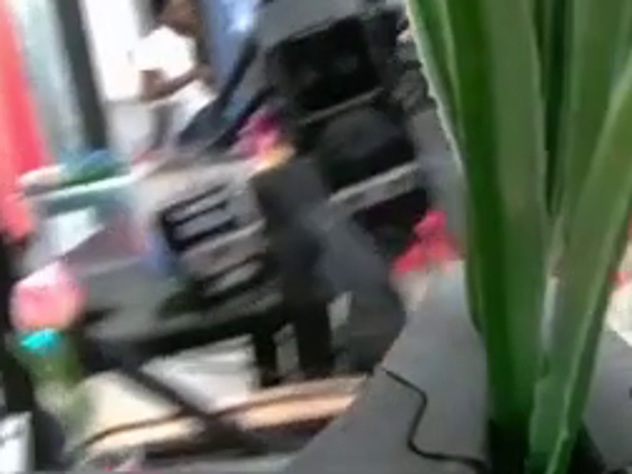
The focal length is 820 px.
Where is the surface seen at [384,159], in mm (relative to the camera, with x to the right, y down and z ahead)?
(32, -35, 362)

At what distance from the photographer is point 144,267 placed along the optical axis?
1.379 m

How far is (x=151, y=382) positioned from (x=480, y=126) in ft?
2.785

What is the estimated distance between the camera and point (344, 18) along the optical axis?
0.387 m

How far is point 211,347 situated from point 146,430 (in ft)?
0.720

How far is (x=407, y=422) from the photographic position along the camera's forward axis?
6.6cm

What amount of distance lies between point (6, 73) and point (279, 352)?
4.143 m

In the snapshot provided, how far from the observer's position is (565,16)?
2.78 inches

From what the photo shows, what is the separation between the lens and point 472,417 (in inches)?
2.59

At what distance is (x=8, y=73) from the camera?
4822 mm

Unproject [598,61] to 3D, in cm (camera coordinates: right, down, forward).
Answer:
(2.6, -1.6, 7.0)

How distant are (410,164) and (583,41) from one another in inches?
11.35

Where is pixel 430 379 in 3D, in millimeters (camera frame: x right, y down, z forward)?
(10, 13, 73)

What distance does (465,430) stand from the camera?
0.066m

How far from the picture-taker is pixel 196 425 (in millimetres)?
907

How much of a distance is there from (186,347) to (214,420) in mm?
293

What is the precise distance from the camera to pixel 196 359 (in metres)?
1.213
